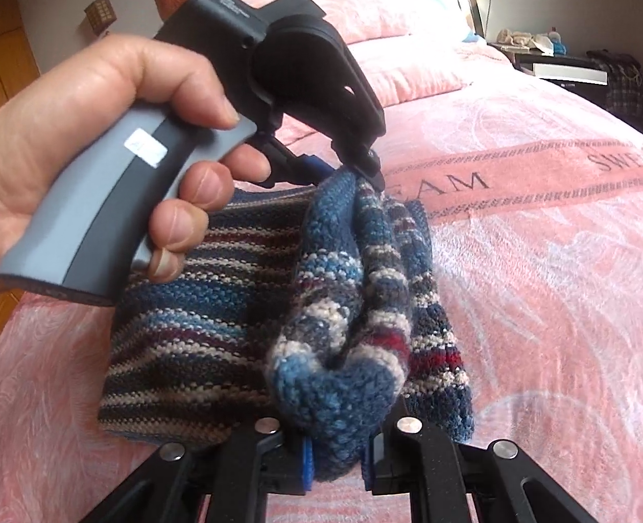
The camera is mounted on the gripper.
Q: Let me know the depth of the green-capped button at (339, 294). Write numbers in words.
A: no green-capped button in this image
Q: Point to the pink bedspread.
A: (567, 320)
